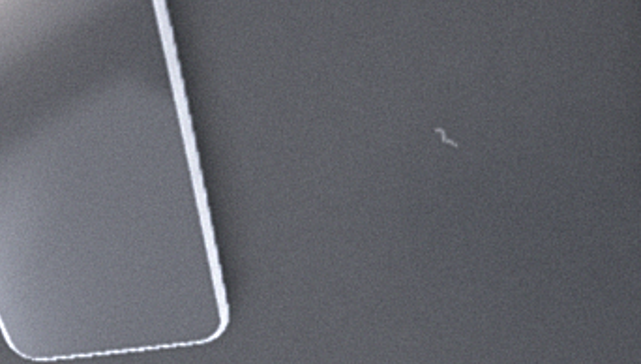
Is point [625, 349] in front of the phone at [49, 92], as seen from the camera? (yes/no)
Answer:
No
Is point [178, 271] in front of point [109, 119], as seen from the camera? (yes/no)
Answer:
No
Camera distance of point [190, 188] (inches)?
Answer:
~6.5 inches
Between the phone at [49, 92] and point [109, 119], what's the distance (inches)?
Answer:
~0.6 inches
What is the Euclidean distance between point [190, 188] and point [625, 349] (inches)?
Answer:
~6.9 inches
